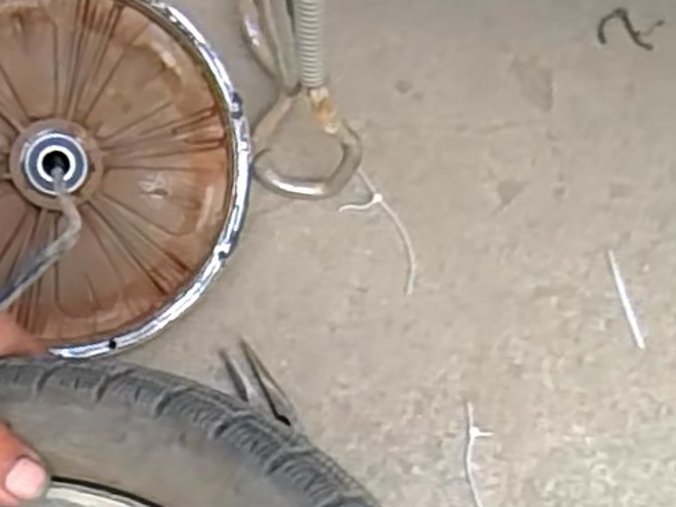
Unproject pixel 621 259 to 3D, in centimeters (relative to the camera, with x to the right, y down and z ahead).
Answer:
(17.1, 0.4, 56.2)

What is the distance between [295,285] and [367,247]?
0.052m

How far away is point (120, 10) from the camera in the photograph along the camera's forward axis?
495mm

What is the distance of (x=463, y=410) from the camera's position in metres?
0.516

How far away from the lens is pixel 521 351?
0.532 m

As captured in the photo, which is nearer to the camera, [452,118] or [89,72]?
[89,72]

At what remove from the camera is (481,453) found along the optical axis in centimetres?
50.8

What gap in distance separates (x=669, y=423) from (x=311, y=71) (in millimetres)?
290

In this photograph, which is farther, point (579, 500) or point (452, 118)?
point (452, 118)

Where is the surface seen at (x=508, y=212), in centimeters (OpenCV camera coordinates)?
(10.4, -2.5, 56.8)

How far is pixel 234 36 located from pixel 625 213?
0.276 metres

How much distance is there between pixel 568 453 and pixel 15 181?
1.130 feet

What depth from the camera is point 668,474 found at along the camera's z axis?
0.517m

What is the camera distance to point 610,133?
59.8 cm

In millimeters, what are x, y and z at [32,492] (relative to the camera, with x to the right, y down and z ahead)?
(-112, 88, 317)

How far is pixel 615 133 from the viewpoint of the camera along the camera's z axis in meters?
0.599

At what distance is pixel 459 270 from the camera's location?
54.8 cm

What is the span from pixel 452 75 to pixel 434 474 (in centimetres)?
26.1

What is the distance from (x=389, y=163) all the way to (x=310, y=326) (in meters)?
0.121

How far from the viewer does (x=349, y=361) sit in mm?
517

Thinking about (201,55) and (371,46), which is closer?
(201,55)
